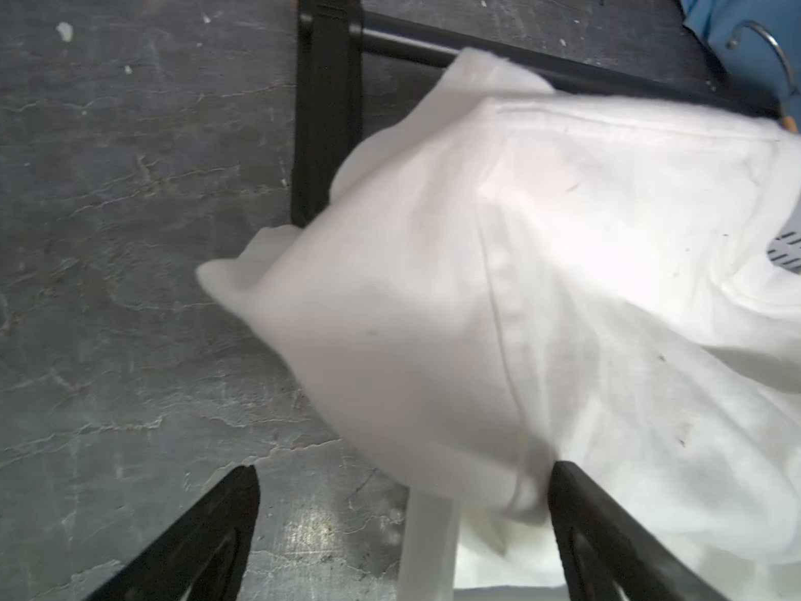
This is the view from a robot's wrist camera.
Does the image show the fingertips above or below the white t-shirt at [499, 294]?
below
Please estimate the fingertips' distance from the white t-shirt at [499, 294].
5.7 cm
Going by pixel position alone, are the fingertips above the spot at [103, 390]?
no
